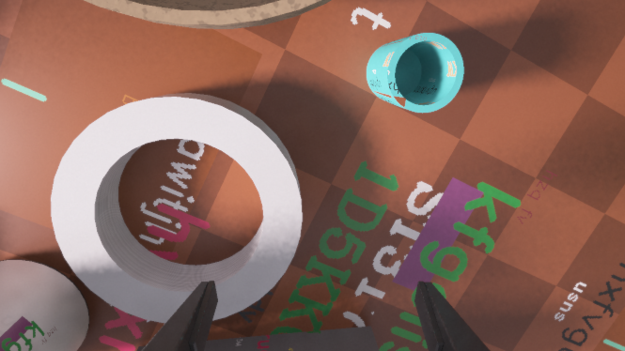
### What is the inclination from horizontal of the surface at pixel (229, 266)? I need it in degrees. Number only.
90

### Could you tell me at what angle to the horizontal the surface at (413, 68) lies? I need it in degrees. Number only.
0

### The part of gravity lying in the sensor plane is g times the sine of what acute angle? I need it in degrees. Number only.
18

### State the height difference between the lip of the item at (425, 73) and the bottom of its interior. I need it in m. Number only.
0.04

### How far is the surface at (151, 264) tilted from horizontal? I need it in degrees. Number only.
90

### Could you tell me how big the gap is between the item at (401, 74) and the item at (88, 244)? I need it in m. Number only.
0.05

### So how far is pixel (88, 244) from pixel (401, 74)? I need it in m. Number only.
0.17

